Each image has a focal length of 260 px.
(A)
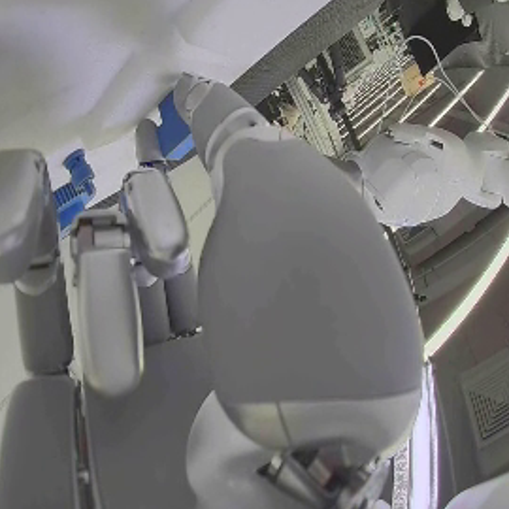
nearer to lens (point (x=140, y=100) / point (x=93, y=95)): point (x=93, y=95)
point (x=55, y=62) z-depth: 0.05 meters
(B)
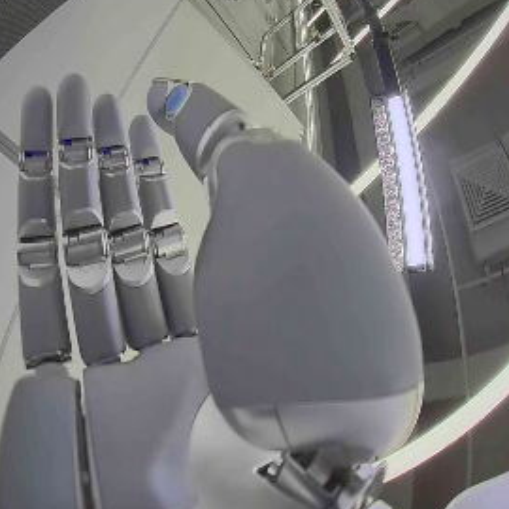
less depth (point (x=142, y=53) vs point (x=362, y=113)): point (x=142, y=53)
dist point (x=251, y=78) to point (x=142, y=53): 0.54 meters
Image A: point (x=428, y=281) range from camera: 2.32 meters
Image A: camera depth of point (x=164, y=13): 0.07 meters
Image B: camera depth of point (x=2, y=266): 0.79 meters
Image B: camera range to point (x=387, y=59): 0.54 meters
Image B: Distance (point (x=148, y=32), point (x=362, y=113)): 1.84 meters
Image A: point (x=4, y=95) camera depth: 0.04 meters
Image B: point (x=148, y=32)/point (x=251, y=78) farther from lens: point (x=251, y=78)
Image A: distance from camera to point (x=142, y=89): 0.10 meters
